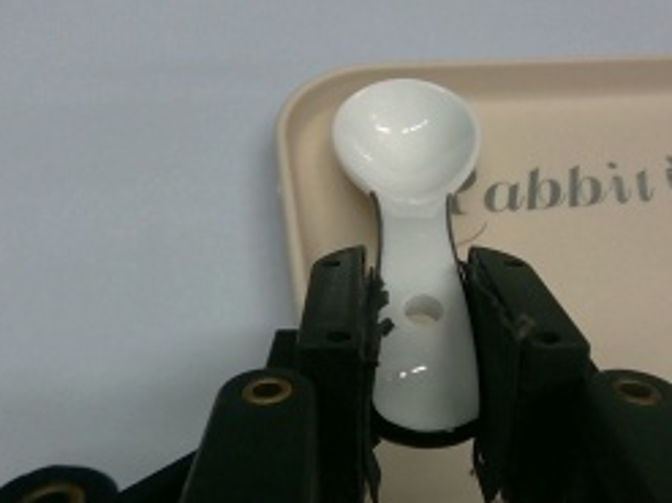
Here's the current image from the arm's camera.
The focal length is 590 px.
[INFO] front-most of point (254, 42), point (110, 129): point (110, 129)
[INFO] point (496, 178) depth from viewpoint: 0.179 m
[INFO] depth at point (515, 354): 0.076 m
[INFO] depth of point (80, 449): 0.126 m
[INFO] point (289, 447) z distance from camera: 0.063 m
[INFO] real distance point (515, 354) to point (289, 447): 0.033 m
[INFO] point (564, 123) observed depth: 0.197 m
